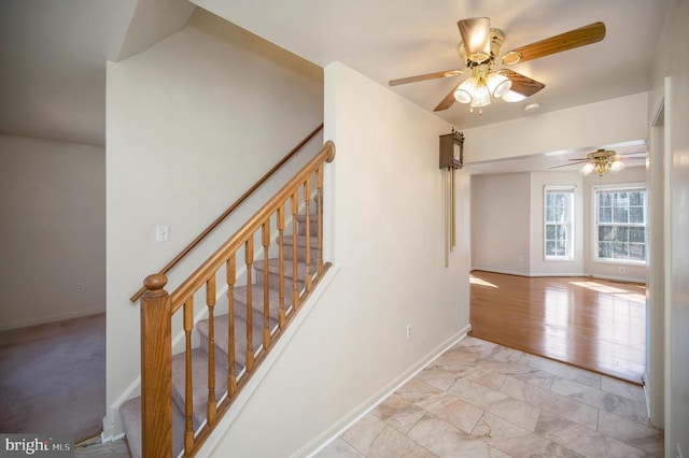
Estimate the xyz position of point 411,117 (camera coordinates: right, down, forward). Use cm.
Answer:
(62, -102, 260)

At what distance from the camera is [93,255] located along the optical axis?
451cm

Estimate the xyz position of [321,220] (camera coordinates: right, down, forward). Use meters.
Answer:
(-0.16, -0.06, 1.96)

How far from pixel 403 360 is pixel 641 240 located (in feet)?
23.1

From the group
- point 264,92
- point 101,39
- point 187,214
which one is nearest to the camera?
point 101,39

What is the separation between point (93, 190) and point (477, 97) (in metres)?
5.55

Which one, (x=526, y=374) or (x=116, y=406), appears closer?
(x=116, y=406)

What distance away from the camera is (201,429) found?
4.47ft

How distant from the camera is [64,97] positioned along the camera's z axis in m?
2.78

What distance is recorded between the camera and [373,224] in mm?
2209

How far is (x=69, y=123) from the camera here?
11.5ft

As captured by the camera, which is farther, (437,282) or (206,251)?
(437,282)

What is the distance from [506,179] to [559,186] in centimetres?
115

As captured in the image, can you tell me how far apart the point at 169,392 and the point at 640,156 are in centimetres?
742

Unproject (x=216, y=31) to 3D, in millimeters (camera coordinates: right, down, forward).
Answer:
(-1116, -1728, 2482)

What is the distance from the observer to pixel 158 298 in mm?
1142

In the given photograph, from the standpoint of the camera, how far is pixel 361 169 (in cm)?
209

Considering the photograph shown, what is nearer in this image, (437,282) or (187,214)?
(187,214)

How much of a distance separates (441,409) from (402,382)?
0.41 m

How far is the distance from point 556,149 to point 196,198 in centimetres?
335

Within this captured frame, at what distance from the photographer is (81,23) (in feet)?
5.54

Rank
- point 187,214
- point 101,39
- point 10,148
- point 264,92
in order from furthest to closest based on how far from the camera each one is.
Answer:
point 10,148 > point 264,92 > point 187,214 > point 101,39

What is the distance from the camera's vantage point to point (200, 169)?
2402 millimetres
